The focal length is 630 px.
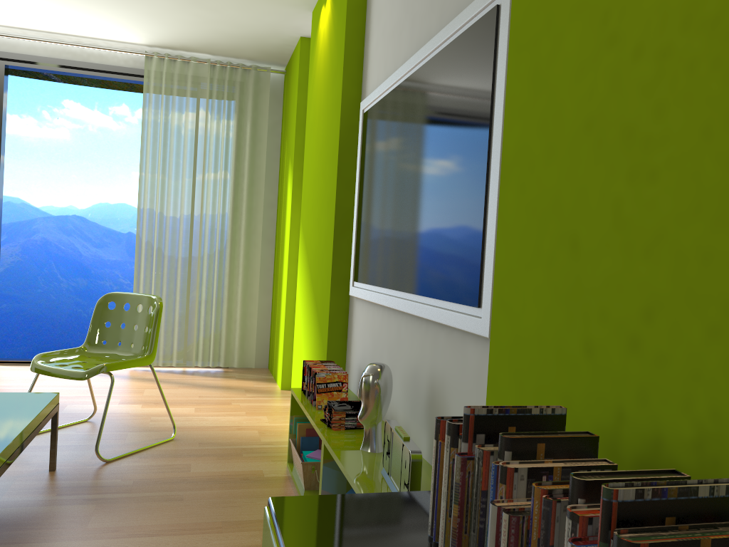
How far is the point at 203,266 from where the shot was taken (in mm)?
5322

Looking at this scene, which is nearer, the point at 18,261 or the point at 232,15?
the point at 232,15

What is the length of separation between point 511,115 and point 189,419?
301cm

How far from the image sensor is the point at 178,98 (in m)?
5.19

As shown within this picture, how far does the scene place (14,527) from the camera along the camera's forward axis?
7.34 ft

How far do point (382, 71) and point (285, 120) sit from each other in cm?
260

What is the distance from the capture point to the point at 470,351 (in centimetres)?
177

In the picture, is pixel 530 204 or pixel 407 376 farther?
pixel 407 376

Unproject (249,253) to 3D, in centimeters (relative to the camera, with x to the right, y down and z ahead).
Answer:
(-98, -17, 540)

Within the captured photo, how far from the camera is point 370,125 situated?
112 inches

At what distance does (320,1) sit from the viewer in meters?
3.89

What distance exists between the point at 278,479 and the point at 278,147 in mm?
3397

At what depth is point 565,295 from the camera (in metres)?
1.15

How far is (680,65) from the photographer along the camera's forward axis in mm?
900

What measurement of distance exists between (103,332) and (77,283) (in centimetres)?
820

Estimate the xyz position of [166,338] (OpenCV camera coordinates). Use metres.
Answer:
(-1.65, 0.54, 5.24)

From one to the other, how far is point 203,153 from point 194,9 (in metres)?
1.27

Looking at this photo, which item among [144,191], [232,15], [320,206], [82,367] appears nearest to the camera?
[82,367]

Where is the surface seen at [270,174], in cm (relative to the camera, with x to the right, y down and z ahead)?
(-83, -87, 554)

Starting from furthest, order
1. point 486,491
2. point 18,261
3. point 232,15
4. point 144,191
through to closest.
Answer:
point 18,261 → point 144,191 → point 232,15 → point 486,491

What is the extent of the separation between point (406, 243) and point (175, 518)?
4.45ft

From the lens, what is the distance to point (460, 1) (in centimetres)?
198
